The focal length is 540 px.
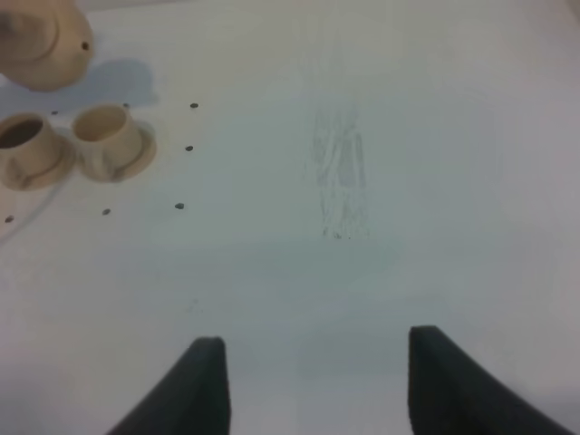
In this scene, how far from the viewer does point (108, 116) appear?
50.2 centimetres

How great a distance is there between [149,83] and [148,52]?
0.061 m

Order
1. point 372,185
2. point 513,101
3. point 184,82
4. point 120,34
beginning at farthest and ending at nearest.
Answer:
point 120,34, point 184,82, point 513,101, point 372,185

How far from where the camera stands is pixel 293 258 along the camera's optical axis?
425 millimetres

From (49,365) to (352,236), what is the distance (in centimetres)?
24.1

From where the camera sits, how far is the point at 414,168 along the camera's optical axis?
0.474 metres

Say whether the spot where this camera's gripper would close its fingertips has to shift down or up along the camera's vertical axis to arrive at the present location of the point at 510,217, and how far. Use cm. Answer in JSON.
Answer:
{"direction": "up", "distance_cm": 3.3}

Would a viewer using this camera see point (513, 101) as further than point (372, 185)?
Yes

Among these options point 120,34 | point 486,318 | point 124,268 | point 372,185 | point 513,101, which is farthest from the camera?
point 120,34

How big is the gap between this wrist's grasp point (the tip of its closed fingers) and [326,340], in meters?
0.263

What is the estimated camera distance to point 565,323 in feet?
1.207

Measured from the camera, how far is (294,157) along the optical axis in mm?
498

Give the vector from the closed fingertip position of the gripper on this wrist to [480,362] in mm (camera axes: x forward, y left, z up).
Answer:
(238, -120, -61)

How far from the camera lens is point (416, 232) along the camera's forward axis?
429mm

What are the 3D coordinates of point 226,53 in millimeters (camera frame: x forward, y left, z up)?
(614, 70, 187)

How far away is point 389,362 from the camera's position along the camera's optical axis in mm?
362

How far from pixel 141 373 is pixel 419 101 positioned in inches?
13.79

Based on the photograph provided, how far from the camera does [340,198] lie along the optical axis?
1.510 feet

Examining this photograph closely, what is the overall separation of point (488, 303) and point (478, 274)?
0.080 ft

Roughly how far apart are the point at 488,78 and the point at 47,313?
1.475ft

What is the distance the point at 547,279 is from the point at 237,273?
225mm

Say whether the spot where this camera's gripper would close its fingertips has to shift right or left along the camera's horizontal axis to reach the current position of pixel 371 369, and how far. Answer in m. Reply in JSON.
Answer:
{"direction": "right", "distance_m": 0.050}

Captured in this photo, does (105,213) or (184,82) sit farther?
(184,82)

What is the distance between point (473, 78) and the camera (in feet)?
1.780

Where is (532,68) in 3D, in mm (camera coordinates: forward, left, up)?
(542, -240, 150)

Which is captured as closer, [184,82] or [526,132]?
[526,132]

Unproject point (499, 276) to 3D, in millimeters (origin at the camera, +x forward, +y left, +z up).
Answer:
(396, -152, -40)
